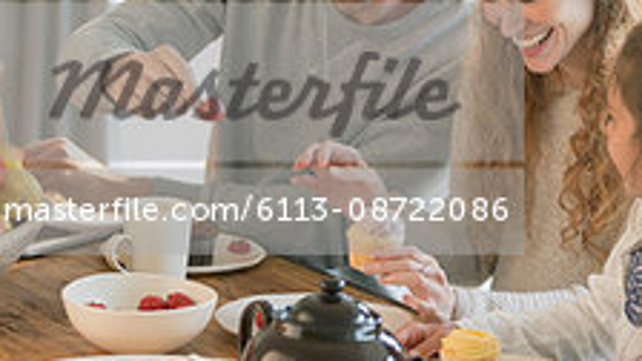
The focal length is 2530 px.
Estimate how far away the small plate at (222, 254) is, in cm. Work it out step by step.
Edge pixels: (190, 258), (266, 251)
Real span ≈ 8.0 cm
Span in the image = √((266 − 190)² + (258 − 251)²) = 76 px
Depth = focal length × real span ÷ span in the image = 2530 × 8.0 ÷ 76 = 266.3 cm
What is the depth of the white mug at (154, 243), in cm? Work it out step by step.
Edge pixels: (153, 198), (153, 275)
Real span ≈ 7.5 cm
Span in the image = 275 − 198 = 77 px
Depth = focal length × real span ÷ span in the image = 2530 × 7.5 ÷ 77 = 246.4 cm
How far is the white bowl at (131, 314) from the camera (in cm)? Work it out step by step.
Edge pixels: (61, 301), (217, 301)
Real span ≈ 13.8 cm
Span in the image = 217 − 61 = 156 px
Depth = focal length × real span ÷ span in the image = 2530 × 13.8 ÷ 156 = 223.8 cm
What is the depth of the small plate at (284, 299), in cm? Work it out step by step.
Edge pixels: (214, 315), (404, 310)
Real span ≈ 17.9 cm
Span in the image = √((404 − 214)² + (315 − 310)²) = 190 px
Depth = focal length × real span ÷ span in the image = 2530 × 17.9 ÷ 190 = 238.4 cm
